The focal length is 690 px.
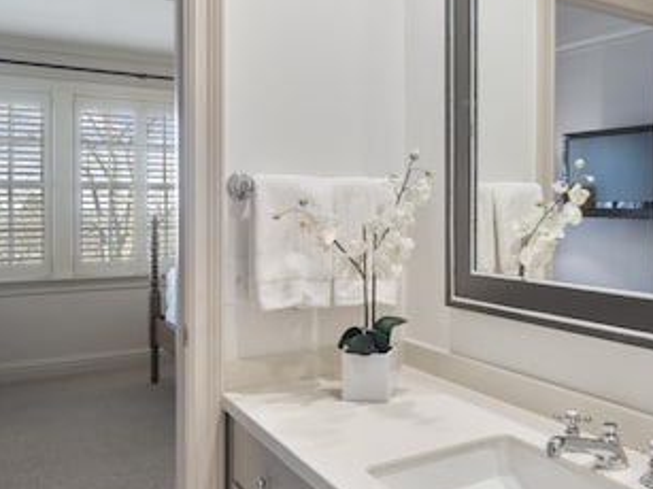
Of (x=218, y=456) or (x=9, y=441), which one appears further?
(x=9, y=441)

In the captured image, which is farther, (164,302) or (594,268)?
(164,302)

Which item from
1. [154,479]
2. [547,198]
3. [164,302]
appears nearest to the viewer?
[547,198]

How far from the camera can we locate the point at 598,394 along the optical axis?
53.3 inches

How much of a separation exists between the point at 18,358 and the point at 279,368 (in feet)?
13.3

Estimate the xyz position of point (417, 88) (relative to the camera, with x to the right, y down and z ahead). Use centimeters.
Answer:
(27, -45, 195)

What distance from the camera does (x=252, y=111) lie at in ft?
6.03

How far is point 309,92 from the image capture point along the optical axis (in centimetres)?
190

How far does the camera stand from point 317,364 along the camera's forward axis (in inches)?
76.7

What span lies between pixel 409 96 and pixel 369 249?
0.51 m

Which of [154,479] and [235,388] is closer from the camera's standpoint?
[235,388]

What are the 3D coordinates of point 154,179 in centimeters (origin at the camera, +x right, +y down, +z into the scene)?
(-131, -52, 566)

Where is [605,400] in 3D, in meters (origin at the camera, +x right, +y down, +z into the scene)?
(0.56, 0.32, 1.33)

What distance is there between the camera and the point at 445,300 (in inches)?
71.7

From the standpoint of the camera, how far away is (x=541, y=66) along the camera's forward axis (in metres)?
1.56

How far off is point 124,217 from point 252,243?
4.06 metres

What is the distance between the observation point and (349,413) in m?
1.60

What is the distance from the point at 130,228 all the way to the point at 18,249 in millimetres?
764

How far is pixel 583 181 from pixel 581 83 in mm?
221

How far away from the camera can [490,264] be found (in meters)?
1.67

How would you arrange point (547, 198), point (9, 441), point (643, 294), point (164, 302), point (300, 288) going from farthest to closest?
point (164, 302) > point (9, 441) > point (300, 288) > point (547, 198) > point (643, 294)

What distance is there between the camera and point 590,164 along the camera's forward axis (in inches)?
55.4

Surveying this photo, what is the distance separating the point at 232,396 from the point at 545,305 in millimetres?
815
